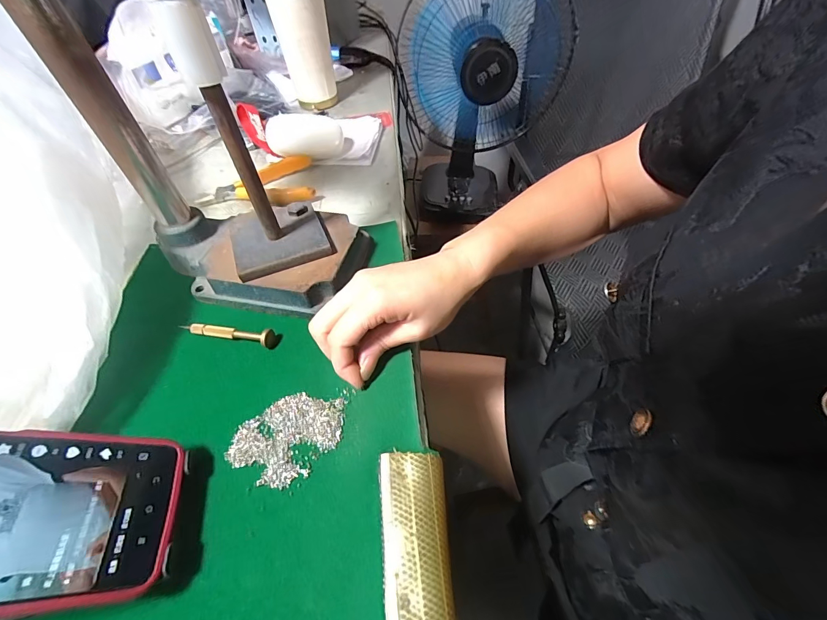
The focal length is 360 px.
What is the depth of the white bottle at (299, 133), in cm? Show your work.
Edge pixels: (265, 133), (344, 138)
Real size parallel to the image plane ≈ 10.2 cm
Size in the image = √((344 - 265)² + (138 - 133)²) = 79 px
Distance from the camera = focal length · real size / size in the image = 360 · 10.2 / 79 = 46.5 cm
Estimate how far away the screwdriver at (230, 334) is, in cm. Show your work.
Edge pixels: (184, 325), (276, 343)
Real size parallel to the image plane ≈ 7.9 cm
Size in the image = √((276 - 184)² + (343 - 325)²) = 94 px
Distance from the camera = focal length · real size / size in the image = 360 · 7.9 / 94 = 30.3 cm
